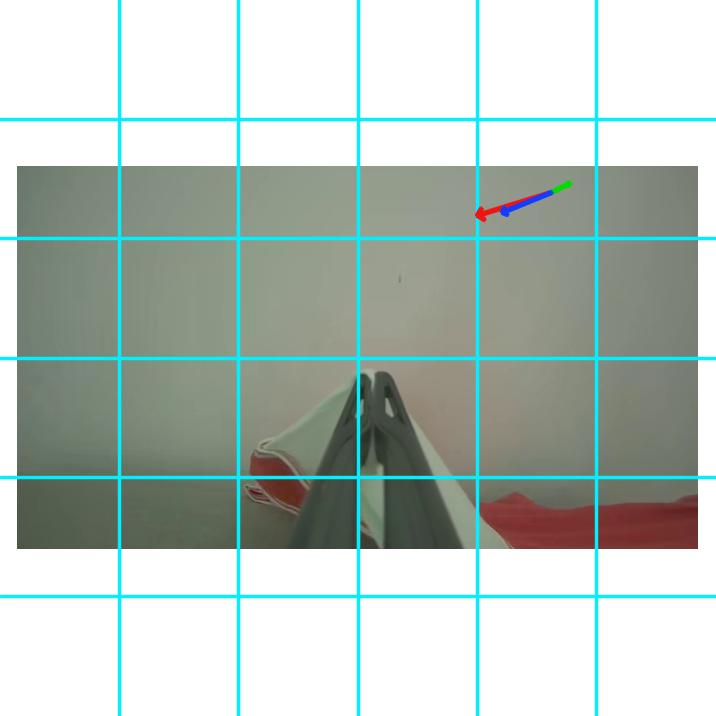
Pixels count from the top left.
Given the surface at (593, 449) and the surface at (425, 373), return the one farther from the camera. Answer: The surface at (593, 449).
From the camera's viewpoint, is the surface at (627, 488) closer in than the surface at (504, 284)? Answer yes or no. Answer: No.
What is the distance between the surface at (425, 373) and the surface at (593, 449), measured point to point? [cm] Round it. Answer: Approximately 42 centimeters.
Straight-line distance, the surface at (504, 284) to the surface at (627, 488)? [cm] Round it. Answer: Approximately 60 centimeters.
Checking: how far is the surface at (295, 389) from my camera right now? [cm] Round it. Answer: Approximately 41 centimeters.
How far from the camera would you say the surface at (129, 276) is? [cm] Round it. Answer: Approximately 34 centimeters.
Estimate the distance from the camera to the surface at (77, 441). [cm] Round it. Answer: Approximately 39 centimeters.
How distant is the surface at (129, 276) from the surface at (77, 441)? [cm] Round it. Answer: Approximately 25 centimeters.
